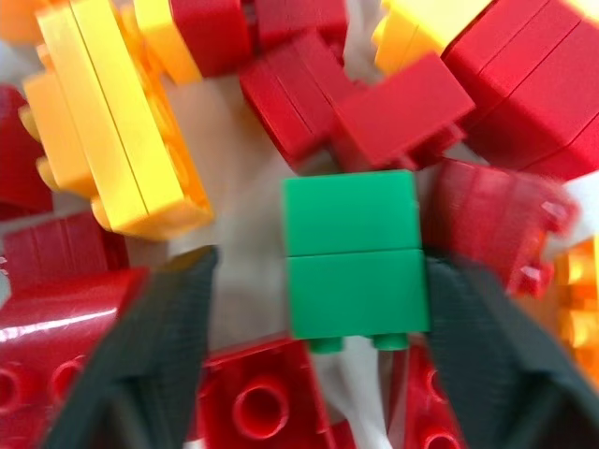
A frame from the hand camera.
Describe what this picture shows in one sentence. Red, yellow-orange and green toy building bricks lie scattered on a pale surface, with dark, blurry gripper fingers reaching in from the bottom.
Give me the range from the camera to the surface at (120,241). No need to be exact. Roughly 4 inches.
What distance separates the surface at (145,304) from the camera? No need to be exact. Roughly 3 inches.
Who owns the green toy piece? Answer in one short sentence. The photo can't show who owns it, so I can't tell.
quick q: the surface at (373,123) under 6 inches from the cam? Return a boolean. True
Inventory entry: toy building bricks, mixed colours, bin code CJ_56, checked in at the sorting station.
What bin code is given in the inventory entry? CJ_56
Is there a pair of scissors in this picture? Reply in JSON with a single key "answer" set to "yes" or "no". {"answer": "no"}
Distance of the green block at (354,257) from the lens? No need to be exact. Roughly 3 inches.
